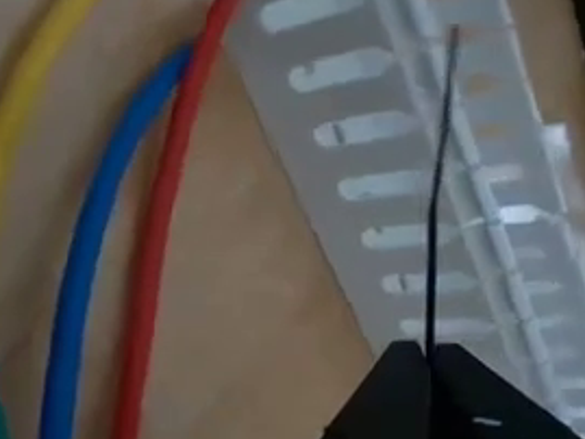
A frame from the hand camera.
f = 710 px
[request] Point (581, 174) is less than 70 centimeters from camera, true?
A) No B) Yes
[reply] B
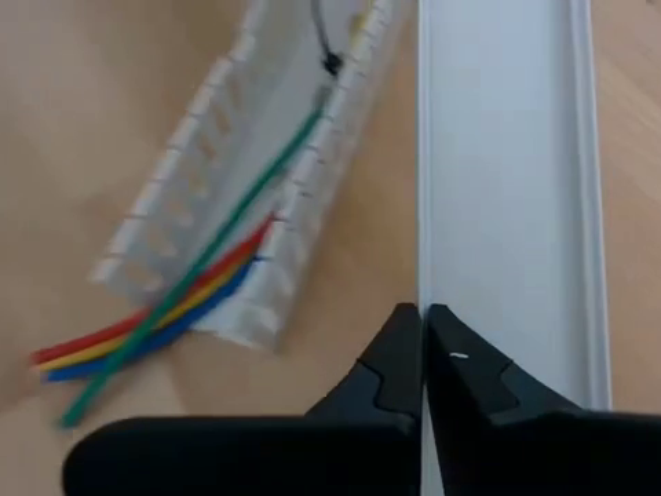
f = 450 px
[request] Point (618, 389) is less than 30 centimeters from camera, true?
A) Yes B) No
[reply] A
